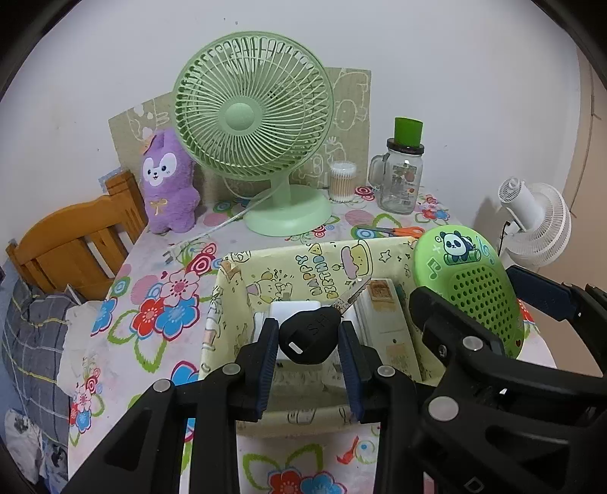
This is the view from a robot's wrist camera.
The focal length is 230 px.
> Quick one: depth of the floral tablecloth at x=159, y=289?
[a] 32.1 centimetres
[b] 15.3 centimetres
a
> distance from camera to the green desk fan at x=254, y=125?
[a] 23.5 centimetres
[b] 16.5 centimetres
a
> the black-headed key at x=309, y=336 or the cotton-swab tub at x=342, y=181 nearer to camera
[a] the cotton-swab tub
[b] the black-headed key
b
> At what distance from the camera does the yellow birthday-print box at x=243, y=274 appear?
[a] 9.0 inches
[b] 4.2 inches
a
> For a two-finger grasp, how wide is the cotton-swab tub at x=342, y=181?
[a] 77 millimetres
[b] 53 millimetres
b
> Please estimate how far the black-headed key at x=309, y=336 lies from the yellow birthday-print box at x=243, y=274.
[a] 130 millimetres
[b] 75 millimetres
a
